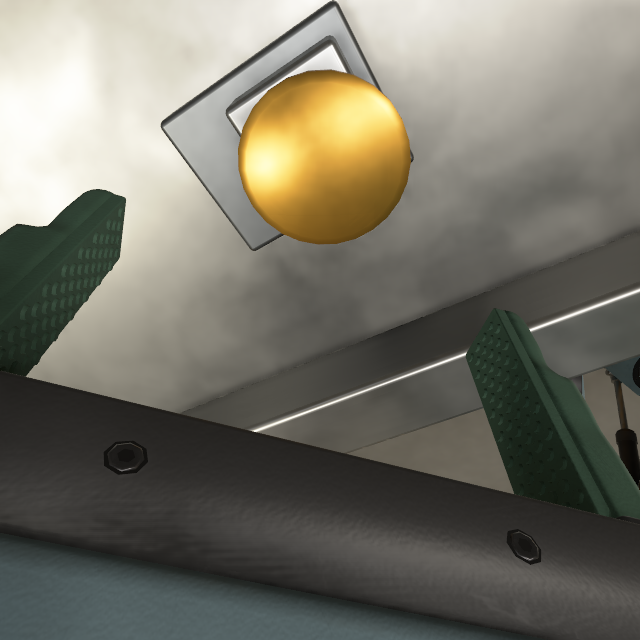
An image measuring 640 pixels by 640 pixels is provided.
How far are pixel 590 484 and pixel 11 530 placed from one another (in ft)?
0.324

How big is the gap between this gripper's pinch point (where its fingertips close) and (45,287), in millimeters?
73

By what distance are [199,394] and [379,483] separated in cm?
32.3

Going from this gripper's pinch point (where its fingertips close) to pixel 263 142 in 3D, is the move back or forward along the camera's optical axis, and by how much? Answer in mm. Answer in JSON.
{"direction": "forward", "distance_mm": 63}

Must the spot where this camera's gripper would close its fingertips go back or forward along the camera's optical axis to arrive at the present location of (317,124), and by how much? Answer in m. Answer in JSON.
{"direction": "forward", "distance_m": 0.059}

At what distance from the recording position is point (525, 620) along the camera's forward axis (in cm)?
5.6

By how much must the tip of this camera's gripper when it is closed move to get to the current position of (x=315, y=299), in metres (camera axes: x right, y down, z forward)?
(0.000, -0.002, 0.173)

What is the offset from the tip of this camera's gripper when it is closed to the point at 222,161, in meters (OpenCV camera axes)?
(-0.046, -0.068, 0.101)

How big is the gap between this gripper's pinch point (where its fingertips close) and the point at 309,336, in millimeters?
190

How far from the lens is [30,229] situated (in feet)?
0.362

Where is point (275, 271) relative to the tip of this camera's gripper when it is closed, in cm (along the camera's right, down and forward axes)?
(-2.5, -1.9, 16.2)

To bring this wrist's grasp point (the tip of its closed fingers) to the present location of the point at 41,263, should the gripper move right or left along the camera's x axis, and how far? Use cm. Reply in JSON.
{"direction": "left", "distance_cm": 5.4}

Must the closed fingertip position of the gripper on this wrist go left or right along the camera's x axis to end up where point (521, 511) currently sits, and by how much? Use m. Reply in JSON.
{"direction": "right", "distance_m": 0.031}

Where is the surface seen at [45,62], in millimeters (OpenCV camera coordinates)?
(-137, -129, 253)

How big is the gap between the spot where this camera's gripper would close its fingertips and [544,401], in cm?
7.1

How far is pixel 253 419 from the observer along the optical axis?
12.87 inches

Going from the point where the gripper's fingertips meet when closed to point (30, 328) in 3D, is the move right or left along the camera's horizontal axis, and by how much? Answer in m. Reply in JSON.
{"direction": "left", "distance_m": 0.053}

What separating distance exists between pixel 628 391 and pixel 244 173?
1.585 m

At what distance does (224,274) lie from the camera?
31.7 cm

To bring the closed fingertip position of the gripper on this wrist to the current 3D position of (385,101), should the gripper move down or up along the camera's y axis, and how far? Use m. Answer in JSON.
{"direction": "up", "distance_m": 0.078}
